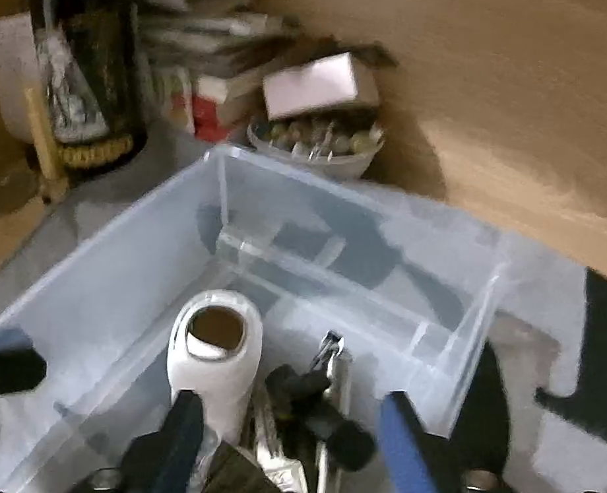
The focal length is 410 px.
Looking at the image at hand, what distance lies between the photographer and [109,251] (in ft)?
0.55

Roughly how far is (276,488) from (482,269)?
0.416ft

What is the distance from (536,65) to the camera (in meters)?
0.25

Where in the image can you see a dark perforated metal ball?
(237,491)

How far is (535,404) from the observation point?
0.19m

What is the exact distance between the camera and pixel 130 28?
0.785 ft

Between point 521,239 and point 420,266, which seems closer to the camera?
point 420,266

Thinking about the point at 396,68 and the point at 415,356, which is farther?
the point at 396,68

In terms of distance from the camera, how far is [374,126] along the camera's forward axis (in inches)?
12.13

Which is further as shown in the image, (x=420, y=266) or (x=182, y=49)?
(x=182, y=49)

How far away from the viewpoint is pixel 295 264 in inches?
9.32

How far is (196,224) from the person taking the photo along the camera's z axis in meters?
0.22

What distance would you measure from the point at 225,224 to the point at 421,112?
0.20 meters

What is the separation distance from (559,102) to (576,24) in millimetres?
67

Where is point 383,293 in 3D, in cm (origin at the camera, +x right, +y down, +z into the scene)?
(4.3, 2.5, 21.4)

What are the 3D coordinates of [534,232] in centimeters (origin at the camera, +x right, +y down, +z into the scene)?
(20.7, -1.8, 32.5)

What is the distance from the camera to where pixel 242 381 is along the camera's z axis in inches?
6.31

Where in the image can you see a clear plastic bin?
(142, 241)

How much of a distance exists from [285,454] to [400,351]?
0.09 meters
